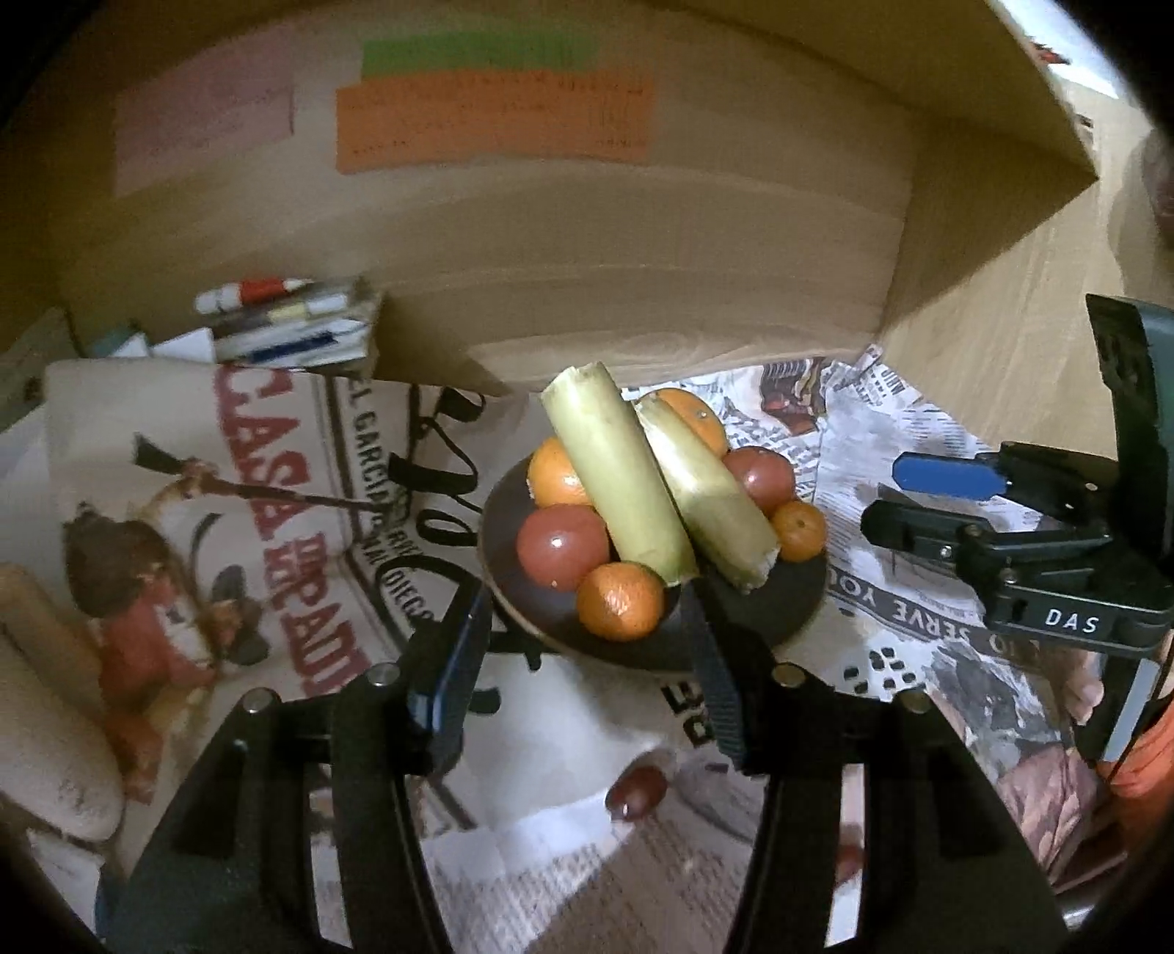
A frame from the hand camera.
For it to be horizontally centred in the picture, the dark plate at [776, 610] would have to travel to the left.
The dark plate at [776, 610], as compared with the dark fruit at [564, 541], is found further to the right in the image.
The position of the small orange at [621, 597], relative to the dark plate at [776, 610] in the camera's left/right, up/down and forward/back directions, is 81 mm to the left, 19 mm up and 27 mm back.
